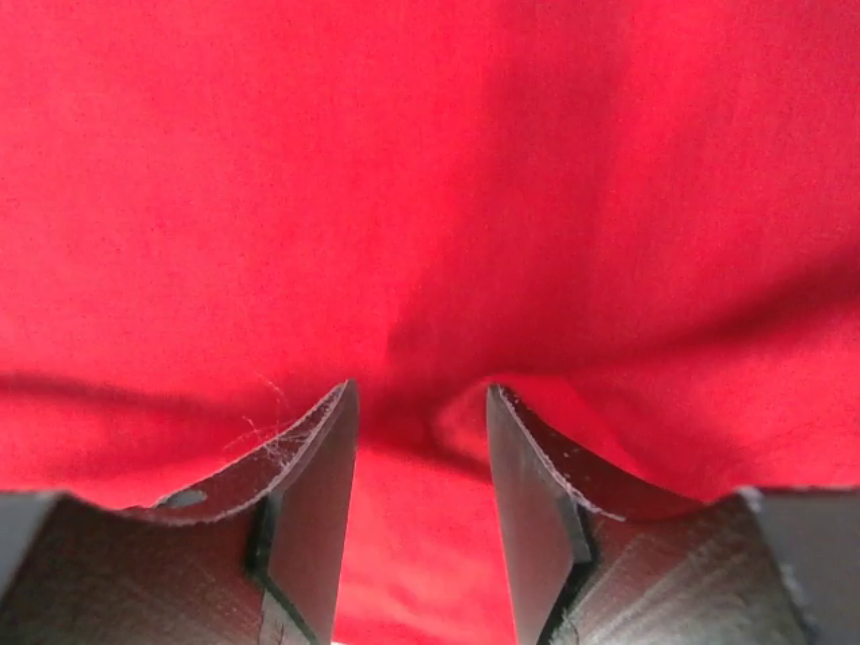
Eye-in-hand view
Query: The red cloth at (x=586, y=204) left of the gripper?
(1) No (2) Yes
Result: (1)
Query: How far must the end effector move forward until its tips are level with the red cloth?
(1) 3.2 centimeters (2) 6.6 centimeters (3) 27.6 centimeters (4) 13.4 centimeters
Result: (1)
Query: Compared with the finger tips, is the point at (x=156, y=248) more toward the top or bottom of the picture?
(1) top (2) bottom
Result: (1)
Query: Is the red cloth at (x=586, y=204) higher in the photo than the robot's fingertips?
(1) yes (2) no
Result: (1)
